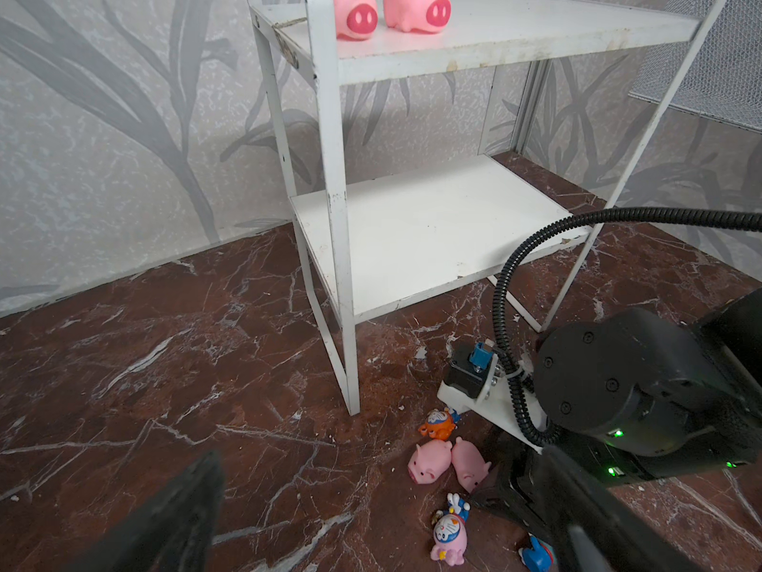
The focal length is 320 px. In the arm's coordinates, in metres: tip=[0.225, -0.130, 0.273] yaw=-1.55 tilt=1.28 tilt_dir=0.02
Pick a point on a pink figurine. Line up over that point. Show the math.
Pink figurine: pixel (470, 465)
Where the gripper would land: below the image
Offset right in the image: about 0.096 m
Offset up in the image: about 0.089 m
Image right, in the arm's axes = (cos(yaw), sin(yaw)) = (cos(-1.55), sin(-1.55)) = (0.021, -1.000)
Image up, in the arm's axes = (-sin(yaw), cos(yaw)) = (1.000, 0.021)
Move = offset right * image right + offset up * image up = 0.096 * (0.021, -1.000) + 0.089 * (1.000, 0.021) = (0.091, -0.094) m
Goal = tip + move = (0.225, -0.130) + (0.091, -0.094) = (0.316, -0.224) m
Length of the move = sqrt(0.091^2 + (-0.094)^2) = 0.131 m
Lined up before moving (within 0.02 m)? 0.131 >= 0.02, so no
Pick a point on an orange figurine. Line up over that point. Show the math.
Orange figurine: pixel (438, 426)
Where the gripper would land: below the image
Offset right in the image: about 0.065 m
Offset up in the image: about 0.120 m
Image right, in the arm's axes = (cos(yaw), sin(yaw)) = (cos(-1.55), sin(-1.55)) = (0.021, -1.000)
Image up, in the arm's axes = (-sin(yaw), cos(yaw)) = (1.000, 0.021)
Move = offset right * image right + offset up * image up = 0.065 * (0.021, -1.000) + 0.120 * (1.000, 0.021) = (0.121, -0.062) m
Goal = tip + move = (0.225, -0.130) + (0.121, -0.062) = (0.346, -0.192) m
Length of the move = sqrt(0.121^2 + (-0.062)^2) = 0.136 m
Lined up before moving (within 0.02 m)? 0.136 >= 0.02, so no
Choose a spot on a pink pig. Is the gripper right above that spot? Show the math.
Pink pig: pixel (428, 465)
Where the gripper would land: below the image
Offset right in the image: about 0.050 m
Offset up in the image: about 0.085 m
Image right, in the arm's axes = (cos(yaw), sin(yaw)) = (cos(-1.55), sin(-1.55)) = (0.021, -1.000)
Image up, in the arm's axes = (-sin(yaw), cos(yaw)) = (1.000, 0.021)
Move = offset right * image right + offset up * image up = 0.050 * (0.021, -1.000) + 0.085 * (1.000, 0.021) = (0.086, -0.048) m
Goal = tip + move = (0.225, -0.130) + (0.086, -0.048) = (0.311, -0.178) m
Length of the move = sqrt(0.086^2 + (-0.048)^2) = 0.098 m
Lined up (within 0.02 m)? 0.098 >= 0.02, so no
